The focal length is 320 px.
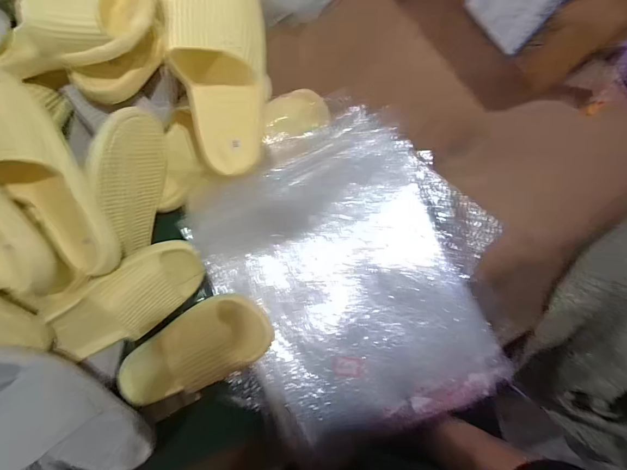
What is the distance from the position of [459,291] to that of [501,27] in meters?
0.388

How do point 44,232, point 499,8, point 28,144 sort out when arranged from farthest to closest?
point 499,8
point 44,232
point 28,144

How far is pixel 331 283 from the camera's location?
450 mm

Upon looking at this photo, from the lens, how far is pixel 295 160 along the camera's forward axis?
17.39 inches

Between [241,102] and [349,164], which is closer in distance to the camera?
[241,102]

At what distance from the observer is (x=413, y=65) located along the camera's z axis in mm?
473

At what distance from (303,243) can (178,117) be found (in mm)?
266

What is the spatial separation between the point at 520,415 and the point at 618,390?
410 millimetres

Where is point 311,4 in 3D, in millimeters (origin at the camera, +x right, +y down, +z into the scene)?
(-3, -354, 483)

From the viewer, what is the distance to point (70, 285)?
399mm

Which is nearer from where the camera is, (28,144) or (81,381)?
(28,144)

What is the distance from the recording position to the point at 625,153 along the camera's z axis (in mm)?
497

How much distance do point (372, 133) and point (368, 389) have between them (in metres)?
0.359

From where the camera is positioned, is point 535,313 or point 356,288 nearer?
point 356,288

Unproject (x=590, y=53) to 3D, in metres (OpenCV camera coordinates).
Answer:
(0.336, -0.221, 0.382)

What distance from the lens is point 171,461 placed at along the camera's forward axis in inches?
19.39

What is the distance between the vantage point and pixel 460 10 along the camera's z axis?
48.8 cm

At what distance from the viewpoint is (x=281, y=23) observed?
491mm

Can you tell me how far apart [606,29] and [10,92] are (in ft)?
2.096

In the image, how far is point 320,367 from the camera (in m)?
0.428

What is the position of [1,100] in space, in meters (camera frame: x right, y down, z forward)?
(-0.312, -0.135, 0.316)

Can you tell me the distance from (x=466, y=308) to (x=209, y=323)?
352 mm

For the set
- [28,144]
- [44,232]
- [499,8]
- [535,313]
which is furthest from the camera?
[535,313]
